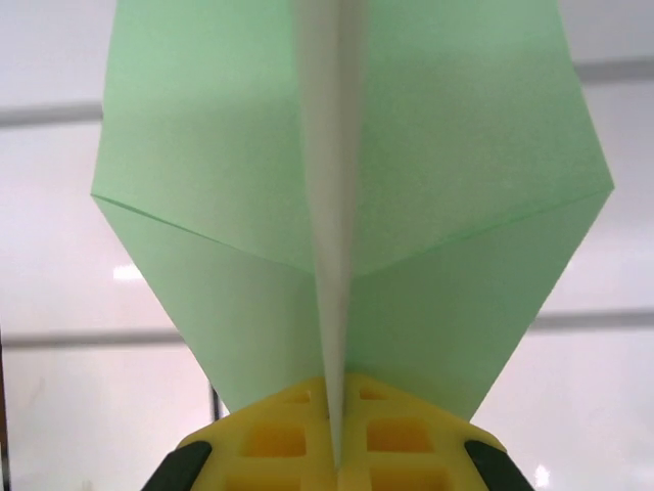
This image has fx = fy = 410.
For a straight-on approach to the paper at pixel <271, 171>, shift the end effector 1 centimeter to the left and 5 centimeters up.
